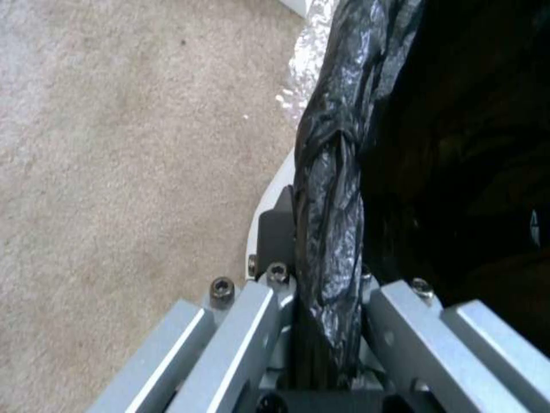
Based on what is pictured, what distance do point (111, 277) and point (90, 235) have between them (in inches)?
1.60

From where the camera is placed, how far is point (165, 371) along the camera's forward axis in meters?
0.07

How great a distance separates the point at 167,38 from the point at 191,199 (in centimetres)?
15.3

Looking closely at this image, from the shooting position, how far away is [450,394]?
0.198 feet

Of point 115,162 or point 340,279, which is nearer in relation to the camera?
point 340,279

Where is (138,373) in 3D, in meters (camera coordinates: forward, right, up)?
(0.065, -0.032, -0.029)

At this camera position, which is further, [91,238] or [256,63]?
[256,63]

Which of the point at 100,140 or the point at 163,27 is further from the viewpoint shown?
the point at 163,27

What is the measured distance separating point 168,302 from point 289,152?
203 millimetres

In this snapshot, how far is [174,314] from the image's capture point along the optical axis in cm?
8.0

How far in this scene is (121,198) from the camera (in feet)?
1.02

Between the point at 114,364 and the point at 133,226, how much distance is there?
0.11 meters

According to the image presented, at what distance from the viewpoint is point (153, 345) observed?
0.07m

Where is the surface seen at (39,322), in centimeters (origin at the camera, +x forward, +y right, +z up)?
(28.0, -23.7, -8.8)

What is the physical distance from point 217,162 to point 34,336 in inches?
9.04

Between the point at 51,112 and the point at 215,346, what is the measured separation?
341mm

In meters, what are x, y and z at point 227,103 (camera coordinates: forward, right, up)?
(0.355, -0.059, 0.097)

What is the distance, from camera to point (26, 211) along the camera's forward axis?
11.27 inches

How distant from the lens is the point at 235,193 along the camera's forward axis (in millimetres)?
346

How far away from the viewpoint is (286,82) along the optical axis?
38.0 centimetres

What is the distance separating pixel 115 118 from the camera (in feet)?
1.04
